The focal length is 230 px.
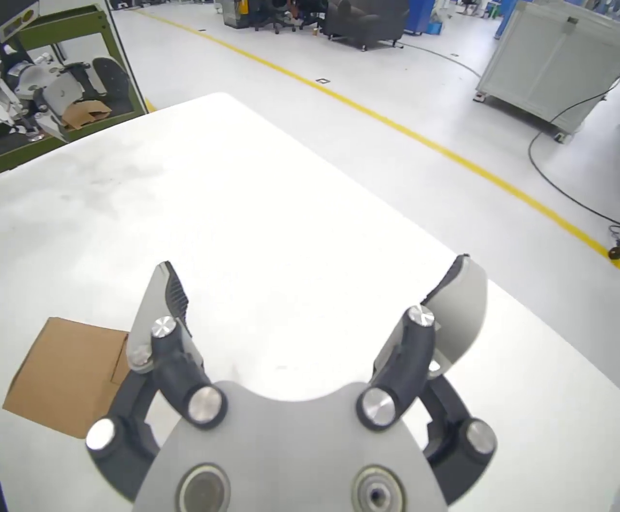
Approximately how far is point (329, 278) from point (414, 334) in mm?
244

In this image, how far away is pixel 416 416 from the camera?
22.9 centimetres

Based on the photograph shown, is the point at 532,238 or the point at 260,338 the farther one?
the point at 532,238

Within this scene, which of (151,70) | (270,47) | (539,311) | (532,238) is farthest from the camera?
(270,47)

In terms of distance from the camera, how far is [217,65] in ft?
6.837

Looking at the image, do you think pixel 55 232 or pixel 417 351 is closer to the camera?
pixel 417 351

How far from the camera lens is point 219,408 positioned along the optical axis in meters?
0.054

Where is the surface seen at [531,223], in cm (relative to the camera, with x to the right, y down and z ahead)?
(136.2, -12.7, 126.5)

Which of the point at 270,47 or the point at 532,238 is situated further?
the point at 270,47

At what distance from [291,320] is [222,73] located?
8.025 feet

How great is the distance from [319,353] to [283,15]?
3.893 metres

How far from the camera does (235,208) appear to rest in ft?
1.277

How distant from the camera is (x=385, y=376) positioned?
6.6 cm

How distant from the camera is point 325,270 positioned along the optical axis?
327 mm

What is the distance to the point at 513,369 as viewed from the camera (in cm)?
25.3

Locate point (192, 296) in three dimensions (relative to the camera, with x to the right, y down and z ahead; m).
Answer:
(-0.143, 0.067, 0.300)

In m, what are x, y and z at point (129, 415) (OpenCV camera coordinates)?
(-0.054, 0.053, 0.068)

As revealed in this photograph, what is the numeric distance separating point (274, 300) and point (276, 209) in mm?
160

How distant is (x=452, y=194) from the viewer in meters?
1.348

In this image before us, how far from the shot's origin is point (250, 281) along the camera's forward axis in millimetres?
314

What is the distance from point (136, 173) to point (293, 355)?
1.431 ft

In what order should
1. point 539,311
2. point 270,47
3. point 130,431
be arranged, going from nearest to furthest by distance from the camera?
point 130,431 → point 539,311 → point 270,47

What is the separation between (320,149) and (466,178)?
0.969 metres
